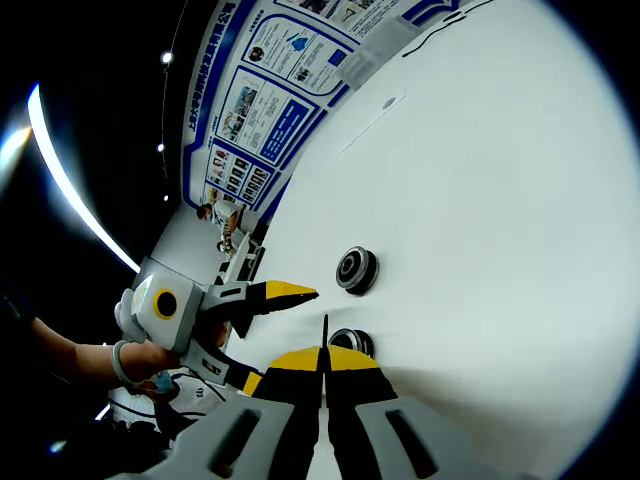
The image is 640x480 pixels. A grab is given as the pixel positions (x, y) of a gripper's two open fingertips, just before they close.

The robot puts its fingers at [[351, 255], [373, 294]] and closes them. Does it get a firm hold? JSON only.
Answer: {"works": true}

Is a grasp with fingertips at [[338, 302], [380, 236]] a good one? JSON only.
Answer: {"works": true}

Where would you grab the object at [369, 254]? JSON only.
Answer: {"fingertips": [[344, 303], [376, 242]]}

